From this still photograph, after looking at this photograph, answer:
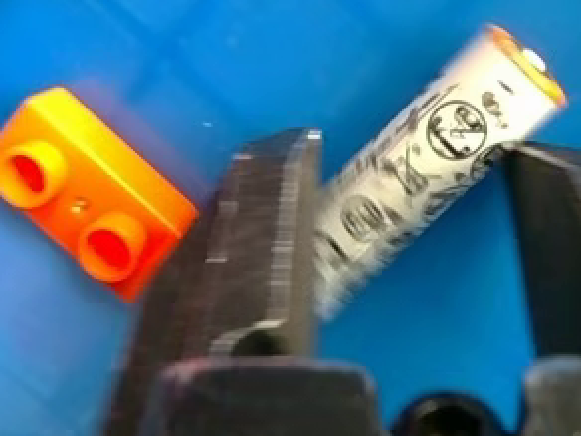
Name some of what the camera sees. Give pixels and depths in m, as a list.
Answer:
- silver battery (428, 160): 0.111 m

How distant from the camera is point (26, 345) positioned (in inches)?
5.21

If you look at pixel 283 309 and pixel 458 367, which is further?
pixel 458 367

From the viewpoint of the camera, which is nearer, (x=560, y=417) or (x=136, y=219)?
(x=560, y=417)

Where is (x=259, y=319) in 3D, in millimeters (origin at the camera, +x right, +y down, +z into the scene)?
(-3, 9, 72)

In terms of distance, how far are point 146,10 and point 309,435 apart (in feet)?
0.275

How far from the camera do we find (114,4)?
0.124 meters

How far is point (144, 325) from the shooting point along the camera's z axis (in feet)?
0.249

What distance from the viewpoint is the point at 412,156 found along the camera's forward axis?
112 mm

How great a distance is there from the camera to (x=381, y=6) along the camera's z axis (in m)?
0.117

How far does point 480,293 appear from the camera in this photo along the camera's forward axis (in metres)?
0.130

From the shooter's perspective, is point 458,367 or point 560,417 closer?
point 560,417

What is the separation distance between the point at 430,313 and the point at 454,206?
1.9cm

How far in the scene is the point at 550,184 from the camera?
10.1 cm

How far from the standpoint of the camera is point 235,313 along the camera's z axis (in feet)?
0.239

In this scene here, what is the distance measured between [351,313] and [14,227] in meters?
0.057

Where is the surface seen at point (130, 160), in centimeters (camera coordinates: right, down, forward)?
(-2.5, -0.9, 12.8)

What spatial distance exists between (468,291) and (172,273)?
0.215 ft
